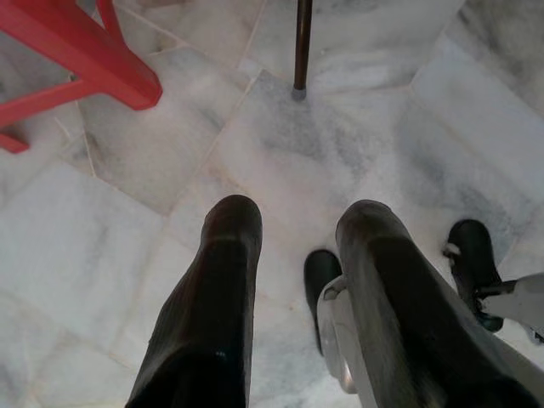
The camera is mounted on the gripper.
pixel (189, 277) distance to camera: 6.8 centimetres.
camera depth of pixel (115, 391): 65.7 centimetres.
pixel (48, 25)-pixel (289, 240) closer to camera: Pixel (48, 25).
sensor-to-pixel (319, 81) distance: 64.1 centimetres.
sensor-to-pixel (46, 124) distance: 67.5 centimetres.
